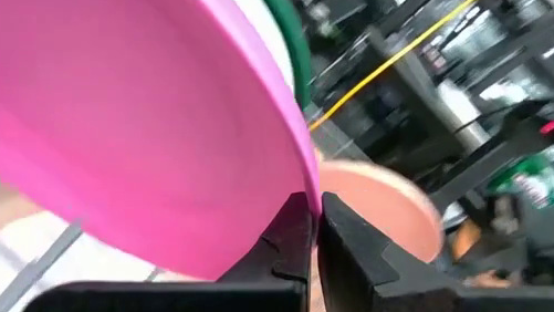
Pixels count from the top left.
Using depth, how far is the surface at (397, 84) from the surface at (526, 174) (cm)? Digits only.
44.8
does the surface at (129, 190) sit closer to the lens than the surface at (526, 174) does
yes
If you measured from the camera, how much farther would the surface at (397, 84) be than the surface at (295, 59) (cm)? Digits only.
71.8
